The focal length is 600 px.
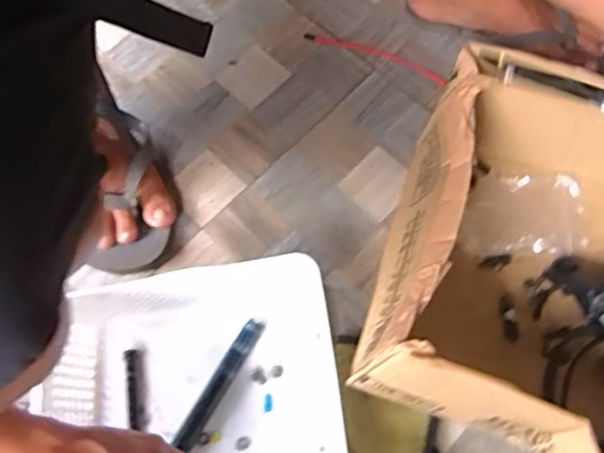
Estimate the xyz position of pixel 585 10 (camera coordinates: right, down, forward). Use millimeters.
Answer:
(176, -135, 345)

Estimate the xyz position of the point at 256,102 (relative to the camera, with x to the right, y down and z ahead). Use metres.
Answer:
(-0.050, -0.145, 0.706)

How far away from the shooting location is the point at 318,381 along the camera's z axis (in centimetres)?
58.5

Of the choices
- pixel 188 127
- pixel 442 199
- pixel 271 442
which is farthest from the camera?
pixel 188 127

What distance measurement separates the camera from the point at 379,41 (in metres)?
0.704

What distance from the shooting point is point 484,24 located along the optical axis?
0.636 m

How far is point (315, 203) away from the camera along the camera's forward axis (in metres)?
0.655

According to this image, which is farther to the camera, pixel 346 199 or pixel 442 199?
pixel 346 199

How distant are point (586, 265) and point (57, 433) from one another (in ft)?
1.501

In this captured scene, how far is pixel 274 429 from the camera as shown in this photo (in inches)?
22.88

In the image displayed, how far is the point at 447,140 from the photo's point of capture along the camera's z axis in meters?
0.541

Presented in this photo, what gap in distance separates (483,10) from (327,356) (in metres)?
0.397

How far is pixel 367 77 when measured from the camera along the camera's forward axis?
693mm

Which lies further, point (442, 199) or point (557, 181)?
point (557, 181)

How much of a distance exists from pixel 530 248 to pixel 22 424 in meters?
0.439

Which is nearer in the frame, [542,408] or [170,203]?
[542,408]

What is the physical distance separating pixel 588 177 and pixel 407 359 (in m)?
0.310

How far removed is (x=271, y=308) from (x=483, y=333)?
20.3cm

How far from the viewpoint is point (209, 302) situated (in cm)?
60.9

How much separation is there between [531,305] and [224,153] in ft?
1.210

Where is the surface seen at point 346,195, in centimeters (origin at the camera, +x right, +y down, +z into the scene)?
(4.9, -3.4, 64.9)

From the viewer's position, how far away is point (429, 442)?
543mm

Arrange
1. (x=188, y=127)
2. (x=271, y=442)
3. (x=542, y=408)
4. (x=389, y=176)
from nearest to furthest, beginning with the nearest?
(x=542, y=408)
(x=271, y=442)
(x=389, y=176)
(x=188, y=127)
